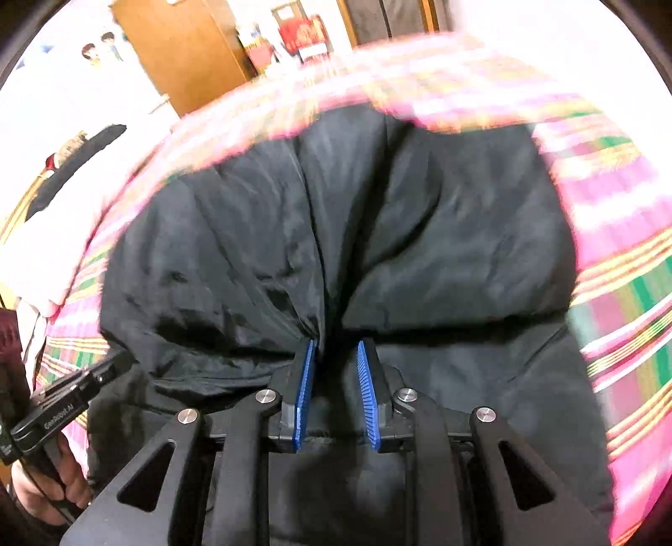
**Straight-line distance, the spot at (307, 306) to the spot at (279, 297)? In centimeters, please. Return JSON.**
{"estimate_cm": 1.8}

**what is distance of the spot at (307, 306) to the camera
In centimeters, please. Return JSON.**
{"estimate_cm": 12.4}

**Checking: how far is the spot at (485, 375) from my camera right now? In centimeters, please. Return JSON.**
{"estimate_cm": 11.6}

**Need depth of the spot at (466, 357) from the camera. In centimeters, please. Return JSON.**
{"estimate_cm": 12.5}

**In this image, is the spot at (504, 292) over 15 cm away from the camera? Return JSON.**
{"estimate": false}

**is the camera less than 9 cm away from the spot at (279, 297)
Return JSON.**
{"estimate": false}

